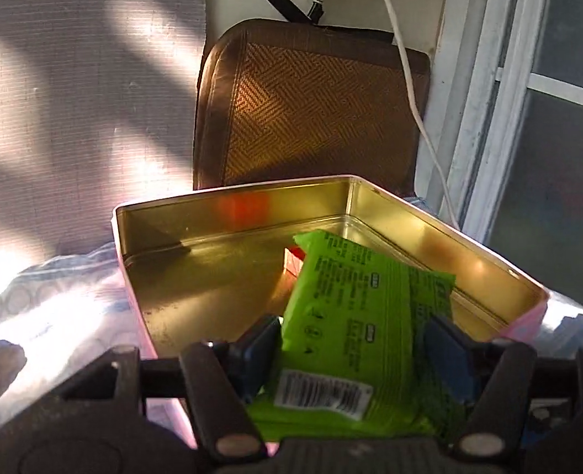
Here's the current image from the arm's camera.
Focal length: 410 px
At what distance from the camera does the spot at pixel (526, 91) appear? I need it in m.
0.465 m

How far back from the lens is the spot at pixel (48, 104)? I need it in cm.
30.8 cm

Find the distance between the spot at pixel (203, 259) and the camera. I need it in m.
0.427 m

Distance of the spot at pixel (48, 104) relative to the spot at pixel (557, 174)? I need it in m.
0.590 m

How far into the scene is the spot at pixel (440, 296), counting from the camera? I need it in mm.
153 mm

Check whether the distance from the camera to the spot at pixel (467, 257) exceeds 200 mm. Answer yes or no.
yes

